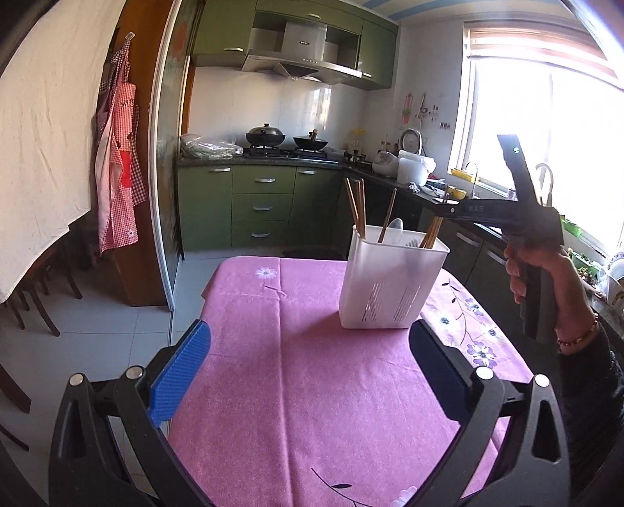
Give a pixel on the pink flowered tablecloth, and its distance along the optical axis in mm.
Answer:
(296,374), 284 mm

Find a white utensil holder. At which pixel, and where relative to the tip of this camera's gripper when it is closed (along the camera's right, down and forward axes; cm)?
[390, 281], offset (11.5, 0.1, 19.3)

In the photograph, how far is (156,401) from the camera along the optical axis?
0.191 feet

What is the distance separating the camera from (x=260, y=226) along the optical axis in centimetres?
184.2

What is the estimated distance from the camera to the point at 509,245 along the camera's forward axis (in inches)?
7.57

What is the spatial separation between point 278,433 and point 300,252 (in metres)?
1.826

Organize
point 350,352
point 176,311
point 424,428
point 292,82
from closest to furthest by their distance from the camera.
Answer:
point 424,428 < point 350,352 < point 176,311 < point 292,82

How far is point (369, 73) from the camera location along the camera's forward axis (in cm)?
160.5

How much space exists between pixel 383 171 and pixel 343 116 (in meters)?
1.030

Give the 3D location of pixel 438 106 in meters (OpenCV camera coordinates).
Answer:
(1.017, -1.175, 1.410)

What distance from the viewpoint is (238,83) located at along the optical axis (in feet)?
5.350

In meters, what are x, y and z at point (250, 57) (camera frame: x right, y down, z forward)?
(-0.415, -1.422, 1.241)

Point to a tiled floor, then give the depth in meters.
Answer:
[194, 280], 1.544 meters

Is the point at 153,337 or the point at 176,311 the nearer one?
the point at 153,337

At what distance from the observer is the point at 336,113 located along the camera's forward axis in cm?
208.9

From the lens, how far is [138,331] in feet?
3.436

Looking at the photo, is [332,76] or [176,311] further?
[332,76]

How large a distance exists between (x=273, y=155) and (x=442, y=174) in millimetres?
1297

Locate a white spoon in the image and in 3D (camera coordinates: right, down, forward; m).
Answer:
[396, 230], at (0.133, -0.038, 0.347)

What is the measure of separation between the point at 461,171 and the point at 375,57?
50.44 inches

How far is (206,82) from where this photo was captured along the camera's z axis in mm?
1524
